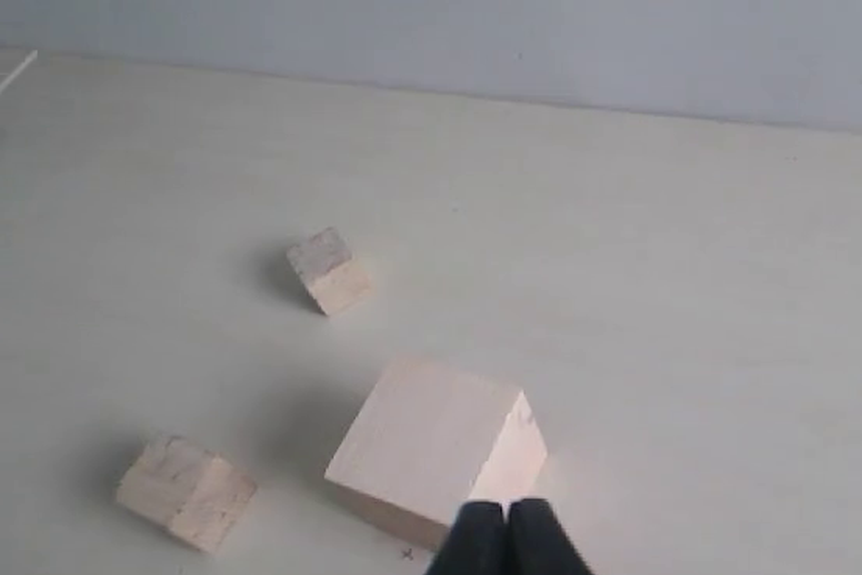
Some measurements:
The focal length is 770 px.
Query: Which direction should a lid resting on the tiny pale wooden cube located at (323,264) be shifted in the image to cover the grained light-wood cube located at (181,486) instead, left or right?
Result: Left
Query: In a pixel editor, which arrow, right or left, would you hold to drag a marker placed on the tiny pale wooden cube located at (323,264) over to the grained light-wood cube located at (181,486)?
Result: Left
